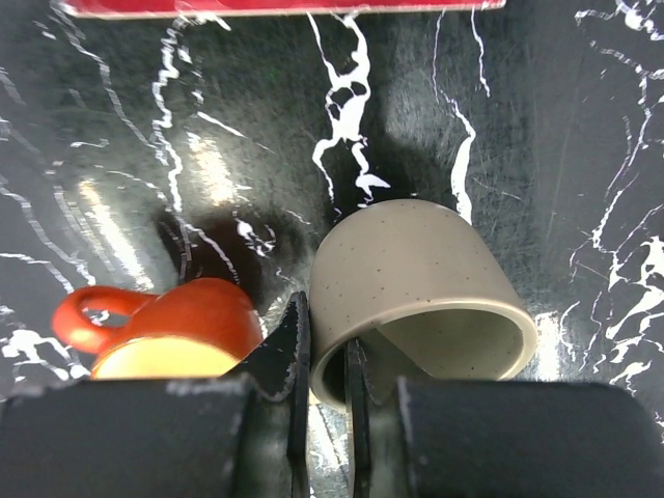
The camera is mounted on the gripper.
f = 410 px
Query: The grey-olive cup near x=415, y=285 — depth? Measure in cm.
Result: 10
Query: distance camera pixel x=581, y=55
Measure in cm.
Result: 14
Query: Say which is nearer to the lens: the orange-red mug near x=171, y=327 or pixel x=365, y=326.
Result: pixel x=365, y=326
